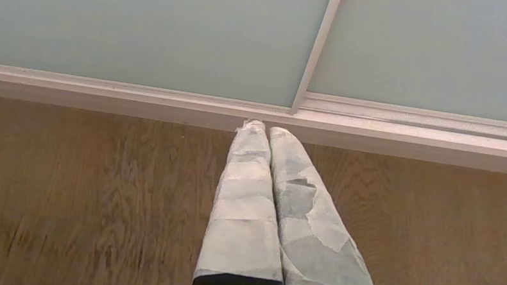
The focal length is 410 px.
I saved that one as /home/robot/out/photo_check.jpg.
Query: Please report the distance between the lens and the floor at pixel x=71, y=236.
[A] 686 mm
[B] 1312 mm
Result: A
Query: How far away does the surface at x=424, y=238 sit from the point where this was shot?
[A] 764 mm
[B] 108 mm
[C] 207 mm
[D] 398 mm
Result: A
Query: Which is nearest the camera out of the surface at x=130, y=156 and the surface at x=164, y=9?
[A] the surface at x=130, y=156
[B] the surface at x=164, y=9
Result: B
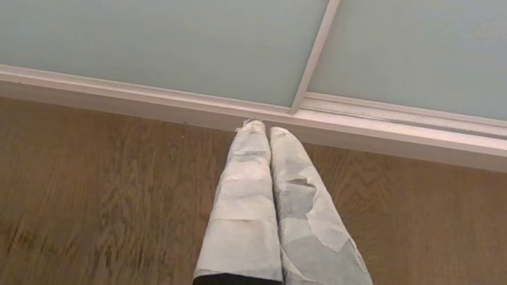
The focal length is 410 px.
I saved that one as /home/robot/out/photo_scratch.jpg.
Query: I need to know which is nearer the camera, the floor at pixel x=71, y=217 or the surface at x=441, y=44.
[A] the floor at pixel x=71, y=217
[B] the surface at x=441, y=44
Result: B
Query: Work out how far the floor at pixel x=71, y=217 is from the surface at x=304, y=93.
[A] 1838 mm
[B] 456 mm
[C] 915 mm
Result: B
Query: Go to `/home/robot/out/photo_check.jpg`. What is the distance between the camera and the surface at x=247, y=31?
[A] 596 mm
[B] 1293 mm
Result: A
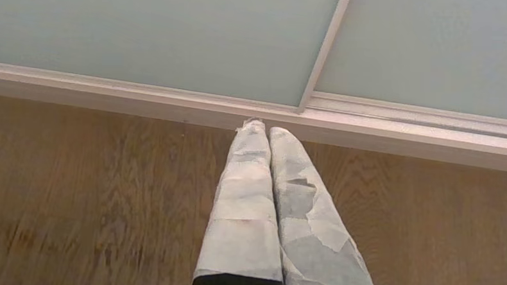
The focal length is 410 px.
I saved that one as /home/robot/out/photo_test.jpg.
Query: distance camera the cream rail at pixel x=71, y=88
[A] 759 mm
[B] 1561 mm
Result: A
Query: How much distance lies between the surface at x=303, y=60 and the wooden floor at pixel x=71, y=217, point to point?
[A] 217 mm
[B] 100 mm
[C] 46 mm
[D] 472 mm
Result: D
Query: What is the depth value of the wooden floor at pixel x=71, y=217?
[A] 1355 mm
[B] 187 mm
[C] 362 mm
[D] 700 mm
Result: D
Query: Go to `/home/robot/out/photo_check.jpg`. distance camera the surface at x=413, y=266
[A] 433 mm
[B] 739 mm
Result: B
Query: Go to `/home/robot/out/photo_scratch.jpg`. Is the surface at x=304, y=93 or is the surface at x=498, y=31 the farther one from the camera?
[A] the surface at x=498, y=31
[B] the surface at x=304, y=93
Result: B
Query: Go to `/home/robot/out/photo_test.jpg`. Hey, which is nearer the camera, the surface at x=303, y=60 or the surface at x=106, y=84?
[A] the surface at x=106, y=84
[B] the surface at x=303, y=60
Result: B
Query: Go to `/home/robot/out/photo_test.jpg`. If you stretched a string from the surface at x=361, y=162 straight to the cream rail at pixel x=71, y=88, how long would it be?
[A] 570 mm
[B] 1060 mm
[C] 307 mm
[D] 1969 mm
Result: A
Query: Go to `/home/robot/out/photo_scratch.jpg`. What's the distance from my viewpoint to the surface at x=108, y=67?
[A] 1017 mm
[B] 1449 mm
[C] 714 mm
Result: C
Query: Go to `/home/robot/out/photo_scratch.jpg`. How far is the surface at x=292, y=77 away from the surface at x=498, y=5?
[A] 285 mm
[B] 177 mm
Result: A
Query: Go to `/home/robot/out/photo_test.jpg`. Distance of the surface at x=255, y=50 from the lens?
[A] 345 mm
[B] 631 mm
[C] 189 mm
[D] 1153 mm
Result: B
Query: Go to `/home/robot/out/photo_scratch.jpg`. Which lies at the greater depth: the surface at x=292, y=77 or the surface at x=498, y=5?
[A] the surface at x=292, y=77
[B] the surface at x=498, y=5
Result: A
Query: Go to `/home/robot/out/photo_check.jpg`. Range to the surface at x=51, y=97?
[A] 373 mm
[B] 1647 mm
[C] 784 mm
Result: C
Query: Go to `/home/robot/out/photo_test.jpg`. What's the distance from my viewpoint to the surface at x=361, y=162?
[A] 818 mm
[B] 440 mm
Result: A
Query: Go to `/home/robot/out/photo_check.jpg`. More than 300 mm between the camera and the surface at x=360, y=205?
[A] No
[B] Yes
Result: B
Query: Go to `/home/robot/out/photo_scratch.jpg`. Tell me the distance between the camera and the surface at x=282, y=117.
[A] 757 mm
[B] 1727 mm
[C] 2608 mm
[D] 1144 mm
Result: A
